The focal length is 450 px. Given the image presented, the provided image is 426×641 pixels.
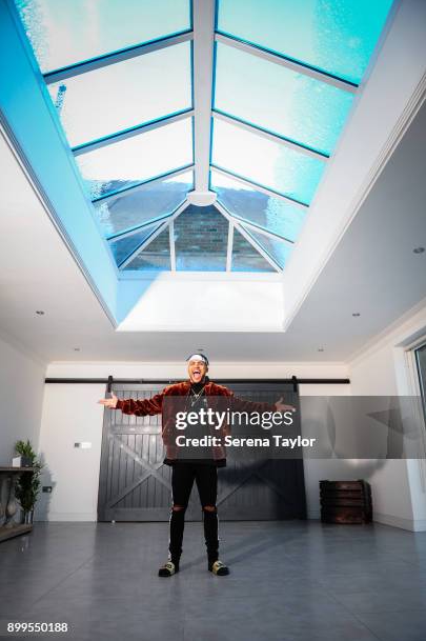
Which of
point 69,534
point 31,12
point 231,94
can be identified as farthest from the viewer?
point 69,534

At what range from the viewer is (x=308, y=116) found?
385 cm

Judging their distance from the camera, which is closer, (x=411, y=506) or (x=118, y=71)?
(x=118, y=71)

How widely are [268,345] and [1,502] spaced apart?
4195mm

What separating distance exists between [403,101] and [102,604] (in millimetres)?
3256

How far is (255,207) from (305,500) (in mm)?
4634

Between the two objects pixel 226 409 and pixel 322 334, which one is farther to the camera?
pixel 322 334

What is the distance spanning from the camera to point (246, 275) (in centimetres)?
640

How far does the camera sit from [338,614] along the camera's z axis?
2.27 metres

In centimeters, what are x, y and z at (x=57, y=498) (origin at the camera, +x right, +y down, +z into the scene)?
(-243, 278, 708)

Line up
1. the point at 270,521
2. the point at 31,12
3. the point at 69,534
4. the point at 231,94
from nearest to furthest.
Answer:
the point at 31,12, the point at 231,94, the point at 69,534, the point at 270,521

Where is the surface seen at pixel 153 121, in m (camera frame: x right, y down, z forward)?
(-0.55, -1.82, 4.14)

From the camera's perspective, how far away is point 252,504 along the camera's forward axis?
714cm

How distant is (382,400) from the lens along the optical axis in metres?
6.40

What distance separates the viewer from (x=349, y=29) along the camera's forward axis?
3.07m

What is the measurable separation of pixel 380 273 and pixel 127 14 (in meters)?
3.03

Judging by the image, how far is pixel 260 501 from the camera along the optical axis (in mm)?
7167

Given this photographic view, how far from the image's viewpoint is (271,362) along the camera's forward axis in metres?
7.89

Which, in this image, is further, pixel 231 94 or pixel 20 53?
pixel 231 94

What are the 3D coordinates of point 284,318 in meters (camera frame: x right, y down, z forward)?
(0.97, -0.03, 6.17)

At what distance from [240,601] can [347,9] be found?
12.1 ft

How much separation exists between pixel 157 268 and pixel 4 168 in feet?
11.5

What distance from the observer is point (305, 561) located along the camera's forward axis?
3647 millimetres
